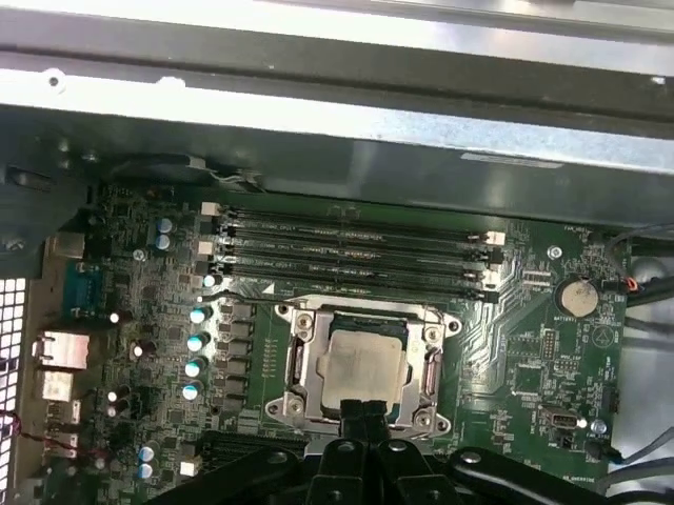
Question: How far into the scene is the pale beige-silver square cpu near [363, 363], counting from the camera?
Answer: 22.2 centimeters

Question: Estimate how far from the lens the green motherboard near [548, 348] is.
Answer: 23.1 centimeters

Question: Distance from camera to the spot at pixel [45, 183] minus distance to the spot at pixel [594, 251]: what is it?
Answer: -7.3 centimeters

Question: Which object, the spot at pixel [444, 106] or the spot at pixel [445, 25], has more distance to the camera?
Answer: The spot at pixel [445, 25]

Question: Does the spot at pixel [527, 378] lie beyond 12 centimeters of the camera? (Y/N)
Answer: Y

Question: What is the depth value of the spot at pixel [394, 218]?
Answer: 22.9 centimeters

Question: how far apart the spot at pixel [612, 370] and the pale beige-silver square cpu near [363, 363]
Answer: 14.1 centimeters

